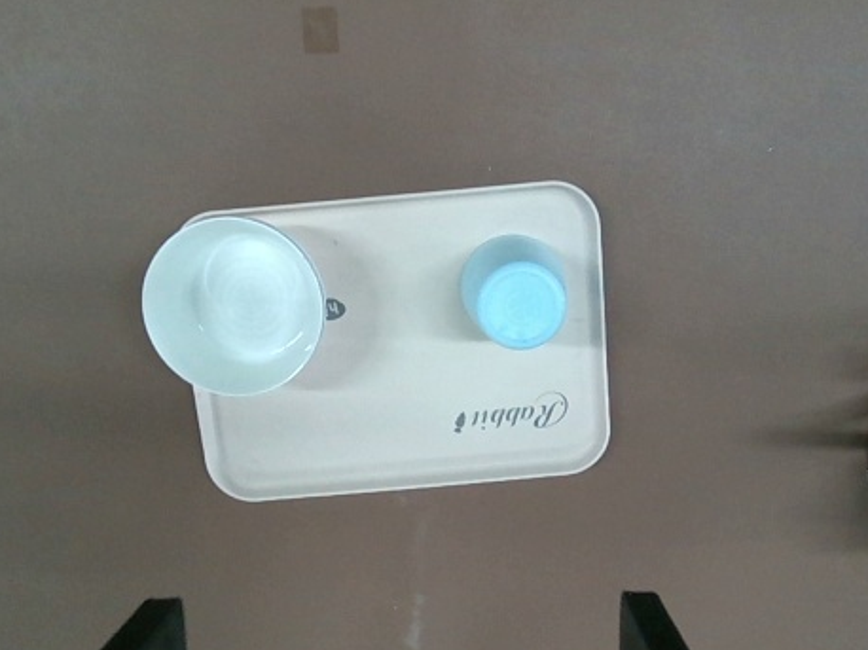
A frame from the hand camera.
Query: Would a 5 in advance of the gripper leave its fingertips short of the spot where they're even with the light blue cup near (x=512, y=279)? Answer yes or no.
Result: Yes
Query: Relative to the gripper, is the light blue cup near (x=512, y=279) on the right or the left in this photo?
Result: right
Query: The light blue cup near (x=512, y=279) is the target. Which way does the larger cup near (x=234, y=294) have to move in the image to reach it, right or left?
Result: right
